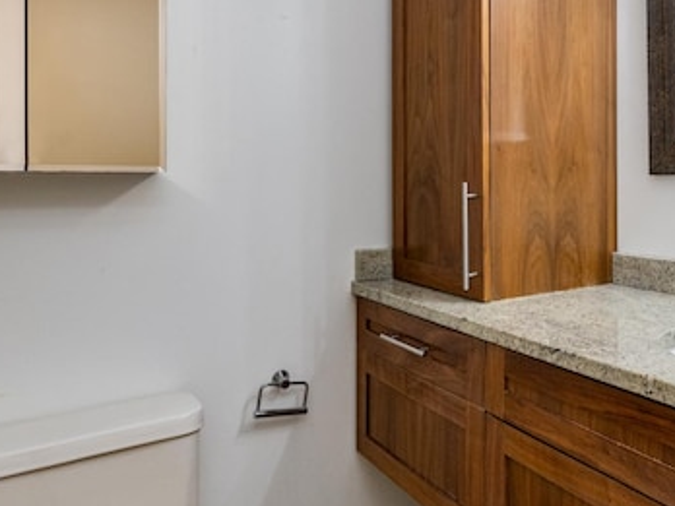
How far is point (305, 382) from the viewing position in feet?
5.44

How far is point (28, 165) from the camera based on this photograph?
1.28 meters

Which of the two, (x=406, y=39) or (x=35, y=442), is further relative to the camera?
(x=406, y=39)

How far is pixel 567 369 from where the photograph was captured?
93cm

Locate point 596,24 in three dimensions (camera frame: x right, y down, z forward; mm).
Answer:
(696, -616, 1380)

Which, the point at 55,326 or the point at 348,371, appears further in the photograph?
the point at 348,371

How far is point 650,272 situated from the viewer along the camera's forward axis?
4.47ft

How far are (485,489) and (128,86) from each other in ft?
3.82

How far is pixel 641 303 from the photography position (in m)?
1.23

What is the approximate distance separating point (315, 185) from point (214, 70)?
39 cm

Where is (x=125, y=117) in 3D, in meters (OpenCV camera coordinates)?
(-0.46, -0.31, 1.34)

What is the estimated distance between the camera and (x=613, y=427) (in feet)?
2.82

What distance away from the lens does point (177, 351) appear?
1518 millimetres

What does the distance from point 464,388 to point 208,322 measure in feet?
2.22

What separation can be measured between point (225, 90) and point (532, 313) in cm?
94

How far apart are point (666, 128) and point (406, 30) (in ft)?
2.50

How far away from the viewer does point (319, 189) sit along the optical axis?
161 cm

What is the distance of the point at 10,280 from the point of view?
1380 millimetres

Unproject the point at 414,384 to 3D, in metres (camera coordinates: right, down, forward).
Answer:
(0.20, 0.32, 1.42)

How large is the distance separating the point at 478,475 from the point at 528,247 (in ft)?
1.73

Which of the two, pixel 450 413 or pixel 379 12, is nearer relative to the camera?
pixel 450 413
